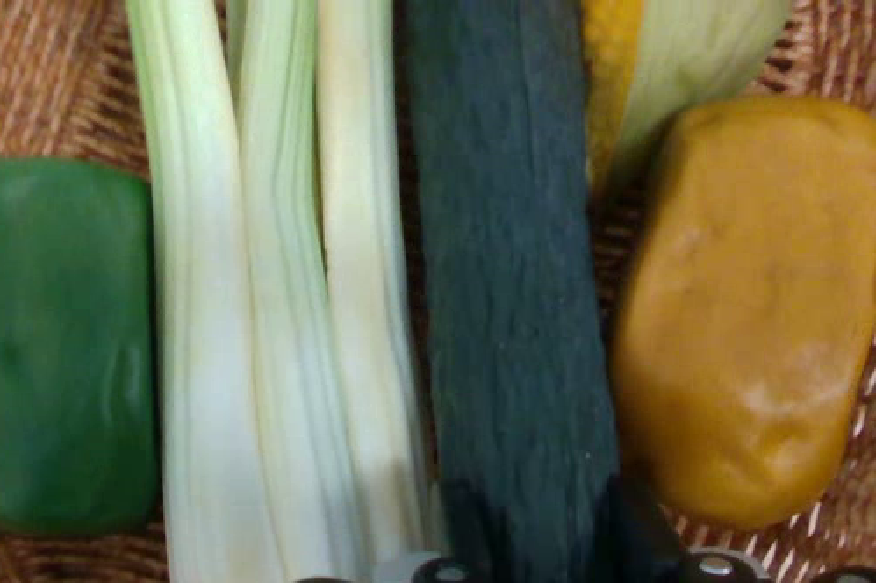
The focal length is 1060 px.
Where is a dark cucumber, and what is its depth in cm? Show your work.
Position in the image: (497, 83)
Endpoints: (431, 357), (600, 343)
Size in pixels = √((600 − 431)² + (357 − 343)²) = 170 px
Physical size ≈ 3.2 cm
Distance from the camera = focal length × physical size ÷ size in pixels = 1060 × 3.2 ÷ 170 = 20.0 cm
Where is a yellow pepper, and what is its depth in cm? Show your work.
Position in the image: (769, 246)
Endpoints: (692, 514), (810, 98)
Size in pixels = √((810 − 692)² + (514 − 98)²) = 432 px
Physical size ≈ 8.8 cm
Distance from the camera = focal length × physical size ÷ size in pixels = 1060 × 8.8 ÷ 432 = 21.6 cm
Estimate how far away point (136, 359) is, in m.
0.210
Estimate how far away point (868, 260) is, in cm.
20.9
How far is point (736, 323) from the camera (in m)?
0.209
